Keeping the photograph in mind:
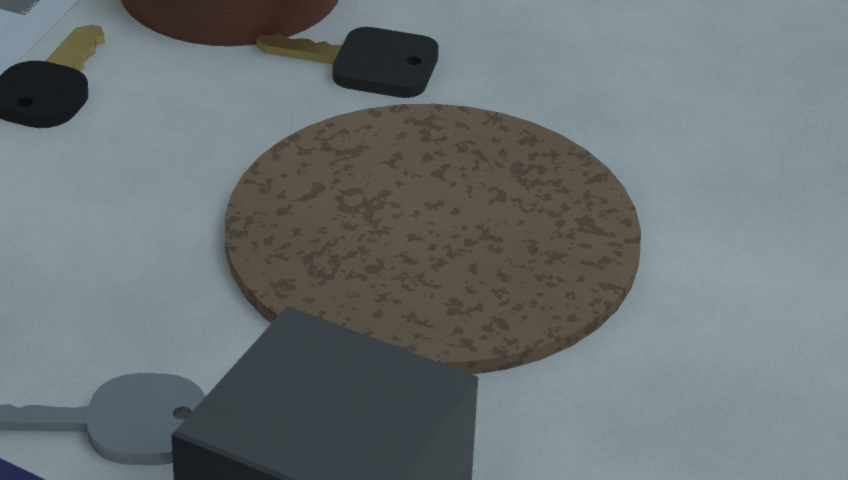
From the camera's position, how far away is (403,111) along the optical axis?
0.560 metres

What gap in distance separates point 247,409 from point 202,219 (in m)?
0.120

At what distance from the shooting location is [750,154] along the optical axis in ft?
1.828

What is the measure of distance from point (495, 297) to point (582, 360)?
0.025m

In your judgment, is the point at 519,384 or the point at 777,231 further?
the point at 777,231

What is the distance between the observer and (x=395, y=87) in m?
0.570

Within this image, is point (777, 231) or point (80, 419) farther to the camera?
point (777, 231)

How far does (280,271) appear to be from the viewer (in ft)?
1.670

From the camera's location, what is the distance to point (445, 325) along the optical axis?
0.496 metres

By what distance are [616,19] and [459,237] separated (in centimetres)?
11.0

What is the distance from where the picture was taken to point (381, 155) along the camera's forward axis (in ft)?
1.788

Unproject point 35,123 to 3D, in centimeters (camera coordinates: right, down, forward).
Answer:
(-9.7, -2.9, 55.5)

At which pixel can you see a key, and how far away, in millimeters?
[50,83], 565 millimeters

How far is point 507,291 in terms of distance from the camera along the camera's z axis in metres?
0.506

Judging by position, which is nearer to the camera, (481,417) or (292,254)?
(481,417)

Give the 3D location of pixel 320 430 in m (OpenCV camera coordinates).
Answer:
(-0.019, 0.035, 0.413)

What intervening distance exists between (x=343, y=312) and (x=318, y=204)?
0.130ft

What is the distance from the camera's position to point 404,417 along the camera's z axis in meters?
0.417
